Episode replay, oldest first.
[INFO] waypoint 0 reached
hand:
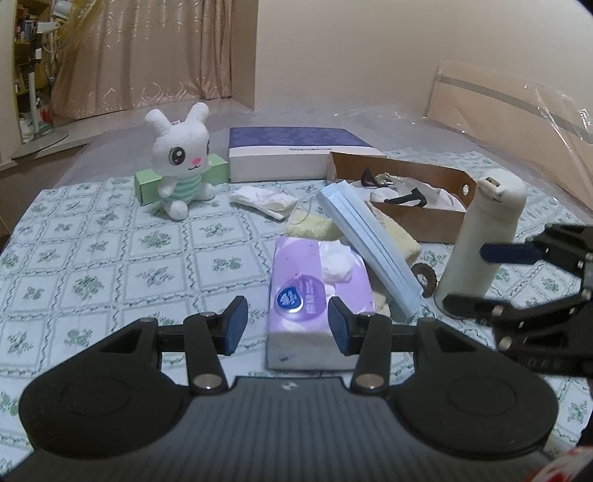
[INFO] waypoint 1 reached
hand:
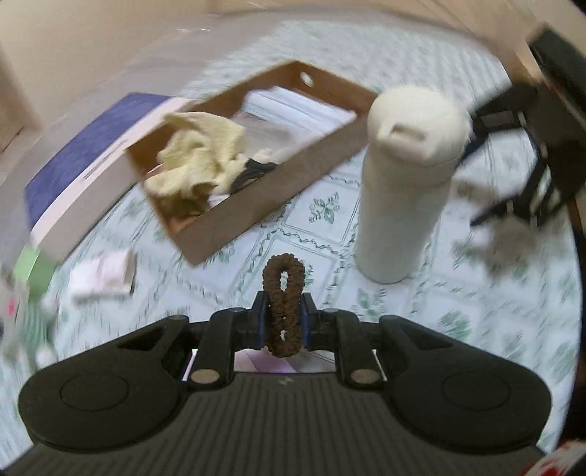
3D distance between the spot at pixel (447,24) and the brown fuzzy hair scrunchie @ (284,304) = 1395 mm
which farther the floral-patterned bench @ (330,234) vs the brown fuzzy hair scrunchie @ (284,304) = the floral-patterned bench
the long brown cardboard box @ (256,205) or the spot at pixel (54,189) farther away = the spot at pixel (54,189)
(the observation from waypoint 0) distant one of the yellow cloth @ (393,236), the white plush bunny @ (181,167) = the white plush bunny
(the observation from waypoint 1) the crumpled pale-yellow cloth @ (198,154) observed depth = 286 mm
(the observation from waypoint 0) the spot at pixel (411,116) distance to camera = 1497 mm
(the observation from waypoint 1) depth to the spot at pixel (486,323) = 209 mm
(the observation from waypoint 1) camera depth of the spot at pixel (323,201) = 323 mm
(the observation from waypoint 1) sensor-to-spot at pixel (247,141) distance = 344 mm
